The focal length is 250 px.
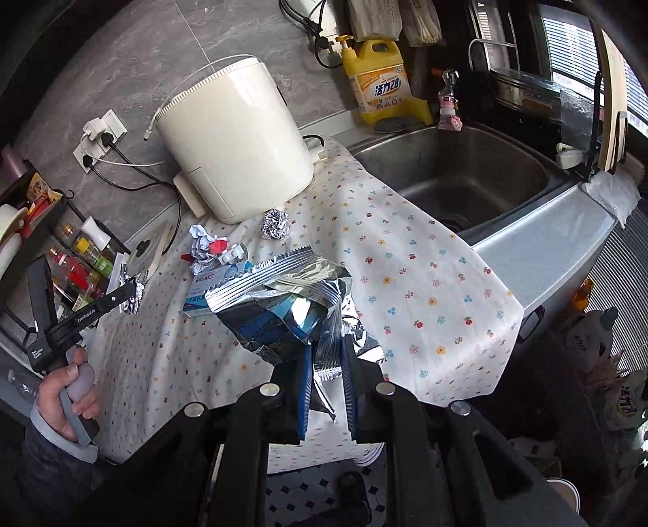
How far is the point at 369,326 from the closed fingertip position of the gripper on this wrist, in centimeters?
9.9

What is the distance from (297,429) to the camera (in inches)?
2.50

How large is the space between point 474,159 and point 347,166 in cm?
29.9

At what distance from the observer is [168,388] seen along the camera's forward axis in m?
0.26

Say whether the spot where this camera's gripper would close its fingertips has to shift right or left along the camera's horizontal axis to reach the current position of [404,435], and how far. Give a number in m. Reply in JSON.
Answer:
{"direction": "right", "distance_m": 0.020}

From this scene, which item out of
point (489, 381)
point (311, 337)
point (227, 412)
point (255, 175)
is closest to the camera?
point (227, 412)

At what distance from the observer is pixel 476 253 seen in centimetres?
21.6

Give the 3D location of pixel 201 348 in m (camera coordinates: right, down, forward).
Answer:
(-0.155, 0.089, 0.282)

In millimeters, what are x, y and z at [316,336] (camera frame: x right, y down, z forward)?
(-3, 26, 109)

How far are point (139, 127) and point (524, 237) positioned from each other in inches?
30.14

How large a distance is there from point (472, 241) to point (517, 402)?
2.903 ft

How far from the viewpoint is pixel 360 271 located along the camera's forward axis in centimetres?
25.6

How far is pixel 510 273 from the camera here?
20.1 centimetres

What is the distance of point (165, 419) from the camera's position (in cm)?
23.2

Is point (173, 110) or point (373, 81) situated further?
point (373, 81)

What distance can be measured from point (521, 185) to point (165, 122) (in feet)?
2.02

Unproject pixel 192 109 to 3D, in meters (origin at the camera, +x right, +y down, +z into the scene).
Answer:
(-0.180, -0.232, 0.250)

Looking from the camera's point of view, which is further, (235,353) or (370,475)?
(370,475)

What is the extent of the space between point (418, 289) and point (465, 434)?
0.594ft

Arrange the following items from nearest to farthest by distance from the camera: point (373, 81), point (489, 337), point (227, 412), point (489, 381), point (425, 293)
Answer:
point (227, 412) → point (489, 337) → point (425, 293) → point (489, 381) → point (373, 81)

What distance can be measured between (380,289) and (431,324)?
6.1 cm

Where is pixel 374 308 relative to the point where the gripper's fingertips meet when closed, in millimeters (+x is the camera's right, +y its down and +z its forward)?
(46, -8, 99)

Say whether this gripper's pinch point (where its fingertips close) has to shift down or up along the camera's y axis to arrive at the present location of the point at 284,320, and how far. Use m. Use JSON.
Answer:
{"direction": "up", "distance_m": 0.019}

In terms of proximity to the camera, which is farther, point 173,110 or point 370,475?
point 370,475

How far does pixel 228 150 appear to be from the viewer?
1.022 ft

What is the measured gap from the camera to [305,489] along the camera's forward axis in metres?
0.82

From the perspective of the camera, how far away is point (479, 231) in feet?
0.79
